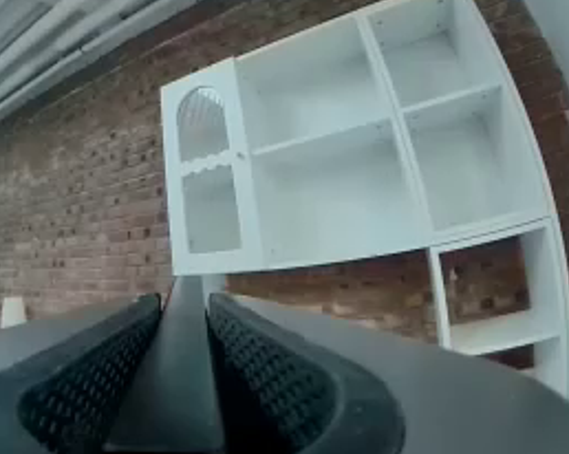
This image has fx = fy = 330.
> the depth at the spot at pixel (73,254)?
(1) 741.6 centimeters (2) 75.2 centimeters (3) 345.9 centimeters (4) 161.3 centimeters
(4)
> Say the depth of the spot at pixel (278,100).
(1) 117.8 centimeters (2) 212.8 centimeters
(1)
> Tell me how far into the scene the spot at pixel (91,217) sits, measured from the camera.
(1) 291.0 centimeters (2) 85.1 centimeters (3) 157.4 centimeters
(3)
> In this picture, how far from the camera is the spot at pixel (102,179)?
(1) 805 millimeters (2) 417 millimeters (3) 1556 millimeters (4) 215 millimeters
(3)
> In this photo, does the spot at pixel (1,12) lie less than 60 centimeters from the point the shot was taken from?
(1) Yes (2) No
(2)
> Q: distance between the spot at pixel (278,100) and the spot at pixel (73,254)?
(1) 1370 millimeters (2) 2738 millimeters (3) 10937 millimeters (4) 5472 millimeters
(1)
